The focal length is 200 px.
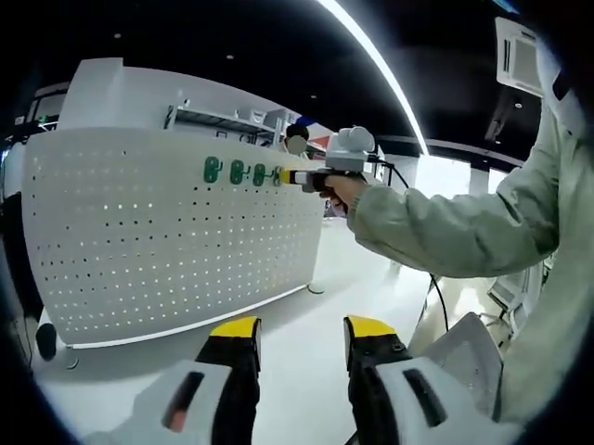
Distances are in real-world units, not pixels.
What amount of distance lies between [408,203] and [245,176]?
11.03 inches

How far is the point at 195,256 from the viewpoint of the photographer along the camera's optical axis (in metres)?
0.310

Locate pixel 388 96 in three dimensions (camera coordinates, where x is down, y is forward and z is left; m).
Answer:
(-2.331, 2.699, -1.583)

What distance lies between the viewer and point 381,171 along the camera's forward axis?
2.167m

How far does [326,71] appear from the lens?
2.241 metres

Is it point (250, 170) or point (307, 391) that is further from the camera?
point (250, 170)

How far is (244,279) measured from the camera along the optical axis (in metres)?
0.409

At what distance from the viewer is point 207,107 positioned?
7.380ft

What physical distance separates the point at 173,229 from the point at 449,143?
5.737m

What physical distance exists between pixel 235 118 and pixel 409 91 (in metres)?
2.758

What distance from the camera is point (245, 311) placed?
0.425 m

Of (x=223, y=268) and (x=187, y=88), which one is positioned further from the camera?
(x=187, y=88)

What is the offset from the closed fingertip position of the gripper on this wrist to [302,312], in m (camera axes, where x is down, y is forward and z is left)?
(0.164, 0.333, -0.007)

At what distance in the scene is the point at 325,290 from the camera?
0.586 meters

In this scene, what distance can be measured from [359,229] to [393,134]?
18.173ft

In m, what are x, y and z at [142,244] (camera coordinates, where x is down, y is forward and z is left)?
(0.027, 0.232, 0.244)

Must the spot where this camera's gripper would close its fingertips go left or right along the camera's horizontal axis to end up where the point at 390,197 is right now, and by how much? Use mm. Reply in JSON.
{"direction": "right", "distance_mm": 128}

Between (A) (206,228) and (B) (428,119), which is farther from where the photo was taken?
(B) (428,119)

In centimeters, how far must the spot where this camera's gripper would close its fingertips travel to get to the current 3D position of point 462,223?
23.2

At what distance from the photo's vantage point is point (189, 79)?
1.870m

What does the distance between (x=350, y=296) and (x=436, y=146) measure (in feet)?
18.281

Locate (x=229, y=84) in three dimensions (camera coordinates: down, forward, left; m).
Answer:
(-2.242, 2.362, 1.111)

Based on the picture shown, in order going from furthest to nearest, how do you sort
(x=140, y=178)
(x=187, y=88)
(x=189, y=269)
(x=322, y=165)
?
(x=187, y=88), (x=322, y=165), (x=189, y=269), (x=140, y=178)

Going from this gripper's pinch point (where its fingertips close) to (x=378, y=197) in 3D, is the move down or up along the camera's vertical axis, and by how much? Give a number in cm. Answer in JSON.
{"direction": "up", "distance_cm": 9.1}

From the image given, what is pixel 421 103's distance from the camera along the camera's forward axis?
2503 millimetres

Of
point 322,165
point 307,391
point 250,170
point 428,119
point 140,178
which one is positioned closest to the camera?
point 140,178

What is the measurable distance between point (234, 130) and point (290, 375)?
3.151m
